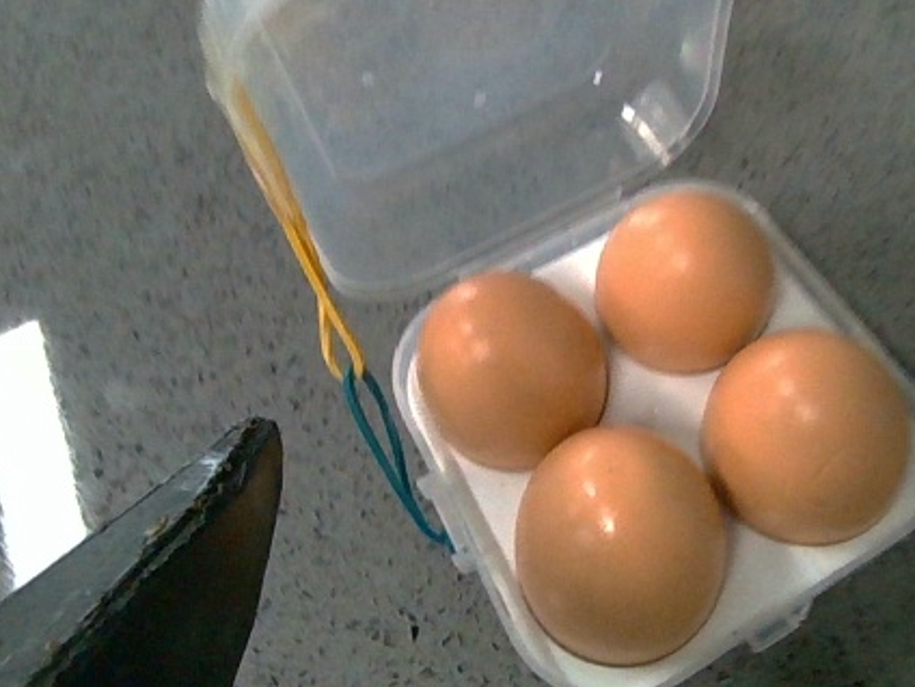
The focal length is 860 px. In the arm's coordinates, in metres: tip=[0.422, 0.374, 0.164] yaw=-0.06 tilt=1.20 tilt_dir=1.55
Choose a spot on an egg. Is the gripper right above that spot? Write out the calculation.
Egg: pixel (622, 521)
Going straight down, the gripper lands at: (628, 607)
Gap right in the picture ≈ -0.001 m
Gap up in the picture ≈ 0.013 m
Picture right, in the arm's axes = (cos(yaw), sin(yaw)) = (cos(-0.06), sin(-0.06)) = (0.998, -0.060)
Picture up, in the arm's axes = (-sin(yaw), cos(yaw)) = (0.060, 0.998)
Move = gap right · picture right + gap up · picture up = -0.001 · (0.998, -0.060) + 0.013 · (0.060, 0.998) = (0.000, 0.013) m
Target = tip + move = (0.422, 0.374) + (0.000, 0.013) = (0.422, 0.387) m
Length of the move = √(0.000² + 0.013²) = 0.013 m
Lined up (within 0.02 m)? 0.013 < 0.02, so yes
